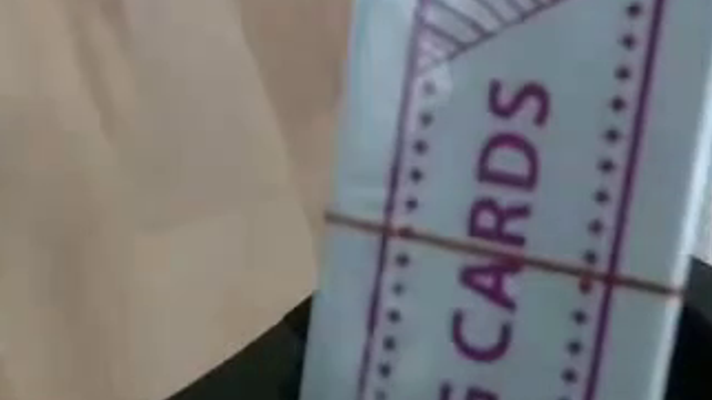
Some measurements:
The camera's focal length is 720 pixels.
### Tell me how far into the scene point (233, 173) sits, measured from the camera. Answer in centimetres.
Around 18.2 cm.

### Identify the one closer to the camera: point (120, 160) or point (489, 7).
That's point (489, 7).

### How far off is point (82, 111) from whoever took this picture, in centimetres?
Point (82, 111) sits about 19.4 cm away.

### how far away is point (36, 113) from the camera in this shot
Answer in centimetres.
Maybe 19.7 cm.

